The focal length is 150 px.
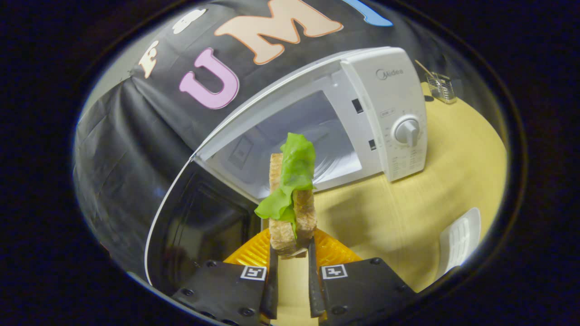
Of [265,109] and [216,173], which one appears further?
[216,173]

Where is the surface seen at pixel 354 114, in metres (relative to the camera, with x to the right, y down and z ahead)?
(0.085, -0.079, 0.170)

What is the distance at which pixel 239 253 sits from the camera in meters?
0.083

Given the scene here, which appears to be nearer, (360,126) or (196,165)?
(360,126)

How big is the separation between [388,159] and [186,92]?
78.6 centimetres

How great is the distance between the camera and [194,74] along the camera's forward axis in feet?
1.301

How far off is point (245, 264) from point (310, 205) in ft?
0.227

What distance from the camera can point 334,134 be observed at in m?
0.350

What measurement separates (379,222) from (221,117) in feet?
2.289

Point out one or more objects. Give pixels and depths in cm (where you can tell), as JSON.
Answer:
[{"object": "open microwave", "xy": [317, 122], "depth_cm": 37.5}, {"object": "sandwich", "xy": [292, 195]}]

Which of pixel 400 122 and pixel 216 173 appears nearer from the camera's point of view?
pixel 400 122

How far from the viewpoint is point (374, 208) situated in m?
0.233

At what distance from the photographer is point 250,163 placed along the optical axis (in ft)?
1.207

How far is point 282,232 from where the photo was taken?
9.5 centimetres

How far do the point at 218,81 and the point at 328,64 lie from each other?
0.524m

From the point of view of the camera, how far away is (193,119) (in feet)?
1.897

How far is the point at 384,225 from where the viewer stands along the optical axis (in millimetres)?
199

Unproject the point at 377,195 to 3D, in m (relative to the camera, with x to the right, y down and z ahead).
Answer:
(0.171, 0.065, 0.246)
